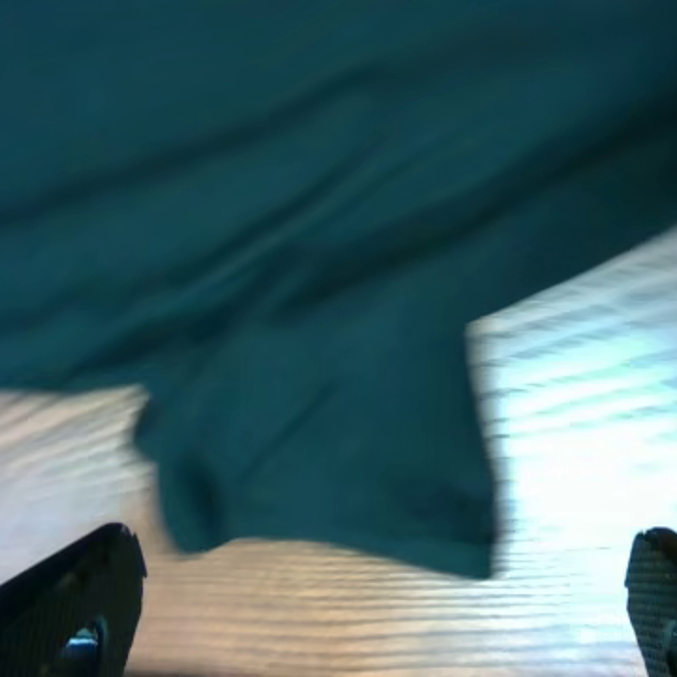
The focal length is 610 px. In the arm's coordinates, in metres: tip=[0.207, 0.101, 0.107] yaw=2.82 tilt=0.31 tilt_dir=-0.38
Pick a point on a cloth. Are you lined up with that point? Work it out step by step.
Cloth: at (198, 198)
Spot straight below the gripper: (498, 303)
Offset right in the image ≈ -0.111 m
Offset up in the image ≈ 0.026 m
Image right, in the arm's axes = (cos(yaw), sin(yaw)) = (cos(2.82), sin(2.82)) = (-0.949, 0.316)
Image up, in the arm's axes = (-sin(yaw), cos(yaw)) = (-0.316, -0.949)
Move = offset right × image right + offset up × image up = -0.111 × (-0.949, 0.316) + 0.026 × (-0.316, -0.949) = (0.097, -0.060) m
New position = tip + move = (0.207, 0.101) + (0.097, -0.060) = (0.304, 0.041) m
Length of the move = √(0.097² + (-0.060)²) = 0.114 m
Lined up (within 0.02 m)? 0.114 ≥ 0.02, so no
